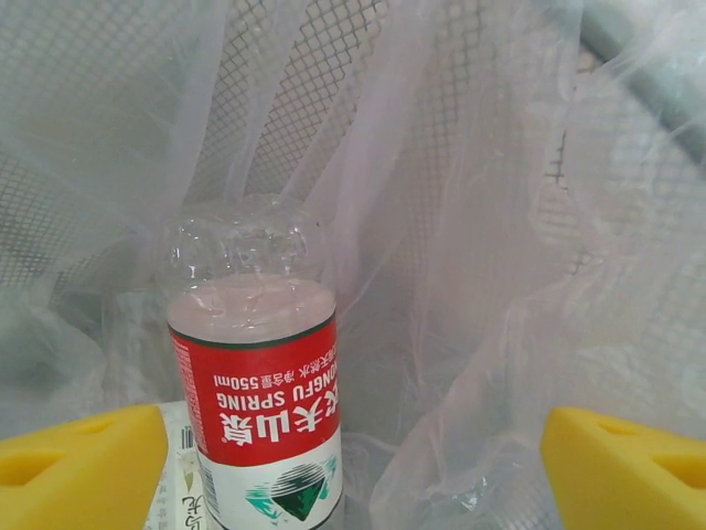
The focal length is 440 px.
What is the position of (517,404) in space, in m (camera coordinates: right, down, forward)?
(0.043, 0.035, 0.108)

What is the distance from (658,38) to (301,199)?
0.339 ft

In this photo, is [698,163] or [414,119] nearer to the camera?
[698,163]

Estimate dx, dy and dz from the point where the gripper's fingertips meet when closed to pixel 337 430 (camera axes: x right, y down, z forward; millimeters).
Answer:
(-6, 32, 81)

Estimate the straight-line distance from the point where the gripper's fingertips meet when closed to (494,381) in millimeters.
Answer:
41

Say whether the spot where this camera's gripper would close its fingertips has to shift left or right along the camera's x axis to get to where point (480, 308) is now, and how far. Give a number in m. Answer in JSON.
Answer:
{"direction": "right", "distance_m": 0.033}

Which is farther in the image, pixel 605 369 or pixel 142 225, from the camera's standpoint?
pixel 142 225

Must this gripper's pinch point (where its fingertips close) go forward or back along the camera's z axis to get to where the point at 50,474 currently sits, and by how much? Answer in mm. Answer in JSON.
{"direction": "back", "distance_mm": 30}

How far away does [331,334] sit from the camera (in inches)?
6.32

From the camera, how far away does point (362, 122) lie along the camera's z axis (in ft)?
0.39

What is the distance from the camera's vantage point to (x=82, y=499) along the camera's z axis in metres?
0.07

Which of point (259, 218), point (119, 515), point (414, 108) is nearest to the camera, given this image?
point (119, 515)

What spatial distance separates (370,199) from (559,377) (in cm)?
7.2

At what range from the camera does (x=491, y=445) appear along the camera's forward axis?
0.12m

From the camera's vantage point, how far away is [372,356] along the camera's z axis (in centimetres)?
16.1

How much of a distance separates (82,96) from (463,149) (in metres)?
0.10

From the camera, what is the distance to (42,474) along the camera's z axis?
0.207ft

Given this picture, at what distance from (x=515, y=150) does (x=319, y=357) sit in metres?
0.10

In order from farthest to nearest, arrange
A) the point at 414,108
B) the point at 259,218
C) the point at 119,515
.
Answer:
1. the point at 259,218
2. the point at 414,108
3. the point at 119,515

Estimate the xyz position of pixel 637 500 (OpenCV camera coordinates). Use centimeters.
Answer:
(4.3, 3.5, 6.5)

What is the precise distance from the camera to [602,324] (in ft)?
0.30

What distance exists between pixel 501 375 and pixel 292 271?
7.5 centimetres

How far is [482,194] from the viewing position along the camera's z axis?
0.10 metres

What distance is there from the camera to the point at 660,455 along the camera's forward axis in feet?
0.23

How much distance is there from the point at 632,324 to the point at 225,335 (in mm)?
115

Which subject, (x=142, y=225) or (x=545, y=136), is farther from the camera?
(x=142, y=225)

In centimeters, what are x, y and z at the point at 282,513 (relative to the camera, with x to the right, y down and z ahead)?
(-2.5, 9.6, 16.7)
